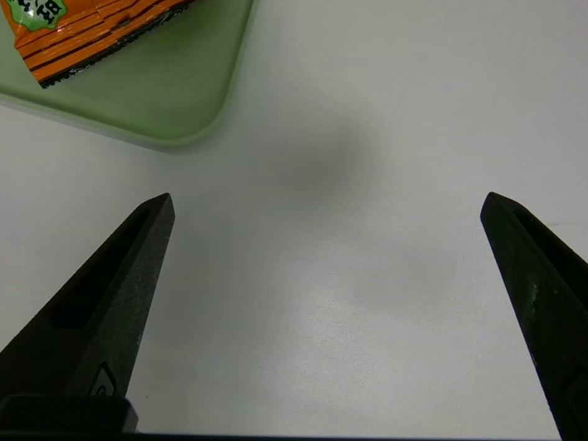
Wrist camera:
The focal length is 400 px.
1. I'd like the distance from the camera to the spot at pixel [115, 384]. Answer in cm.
7.9 centimeters
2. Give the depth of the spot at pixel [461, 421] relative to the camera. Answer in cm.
24.5 centimeters
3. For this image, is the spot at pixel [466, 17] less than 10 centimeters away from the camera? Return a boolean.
False
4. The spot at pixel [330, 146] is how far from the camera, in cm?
23.1 centimeters
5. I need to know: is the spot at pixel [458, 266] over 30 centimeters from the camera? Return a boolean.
False
